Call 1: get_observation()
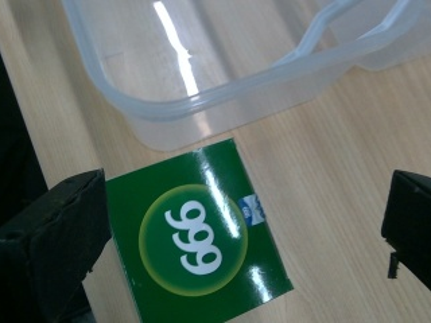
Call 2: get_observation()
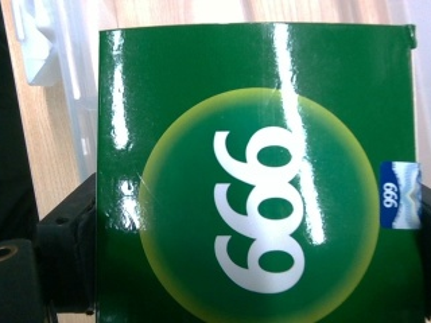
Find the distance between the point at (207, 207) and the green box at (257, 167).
Somewhere around 15 mm.
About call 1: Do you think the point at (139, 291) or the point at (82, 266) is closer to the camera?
The point at (82, 266) is the nearer one.
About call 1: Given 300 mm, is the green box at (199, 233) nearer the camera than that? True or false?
True.
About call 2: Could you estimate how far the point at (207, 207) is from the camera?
The point at (207, 207) sits about 67 mm away.
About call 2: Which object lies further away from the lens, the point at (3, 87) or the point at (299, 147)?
The point at (3, 87) is further.
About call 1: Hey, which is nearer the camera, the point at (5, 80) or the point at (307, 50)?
Should be the point at (307, 50).
